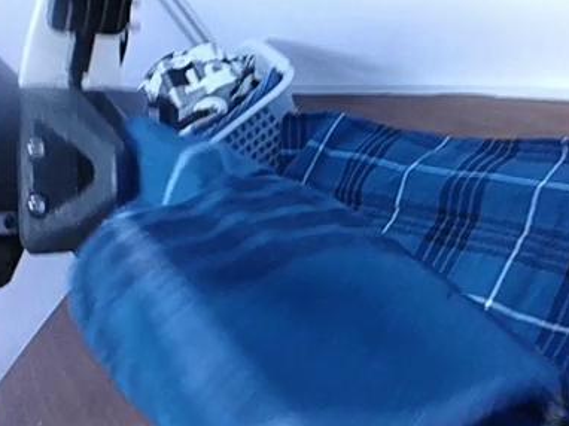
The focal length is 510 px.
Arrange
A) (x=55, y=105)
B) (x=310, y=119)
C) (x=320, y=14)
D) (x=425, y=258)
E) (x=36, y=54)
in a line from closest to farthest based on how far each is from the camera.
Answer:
1. (x=55, y=105)
2. (x=36, y=54)
3. (x=425, y=258)
4. (x=310, y=119)
5. (x=320, y=14)

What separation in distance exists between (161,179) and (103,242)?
29 millimetres

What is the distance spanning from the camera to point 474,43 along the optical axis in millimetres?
491

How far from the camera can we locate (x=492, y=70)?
1.650ft

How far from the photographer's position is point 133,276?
0.334ft

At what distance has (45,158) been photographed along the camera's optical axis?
17.9cm

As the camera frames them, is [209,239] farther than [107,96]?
No

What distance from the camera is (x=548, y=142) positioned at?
381 mm

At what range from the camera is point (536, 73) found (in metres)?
0.460

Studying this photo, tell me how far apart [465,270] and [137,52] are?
0.694 m

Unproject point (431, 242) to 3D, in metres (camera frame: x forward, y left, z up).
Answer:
(0.396, -0.118, -0.024)

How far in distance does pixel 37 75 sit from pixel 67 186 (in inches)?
2.23

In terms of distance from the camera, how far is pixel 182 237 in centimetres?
10.9

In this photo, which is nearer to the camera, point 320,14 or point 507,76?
point 507,76

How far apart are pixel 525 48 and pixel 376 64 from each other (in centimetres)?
22.5

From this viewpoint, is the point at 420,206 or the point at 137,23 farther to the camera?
the point at 137,23

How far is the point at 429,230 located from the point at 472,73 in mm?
230

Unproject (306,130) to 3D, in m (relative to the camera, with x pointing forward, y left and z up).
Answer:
(0.555, -0.024, 0.091)

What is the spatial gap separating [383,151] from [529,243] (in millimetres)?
190

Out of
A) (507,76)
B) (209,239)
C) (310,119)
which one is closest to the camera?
(209,239)

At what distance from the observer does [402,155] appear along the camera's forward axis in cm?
46.7

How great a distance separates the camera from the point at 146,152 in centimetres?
14.0

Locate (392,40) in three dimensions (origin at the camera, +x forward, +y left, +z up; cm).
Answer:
(57.6, -12.8, 20.8)
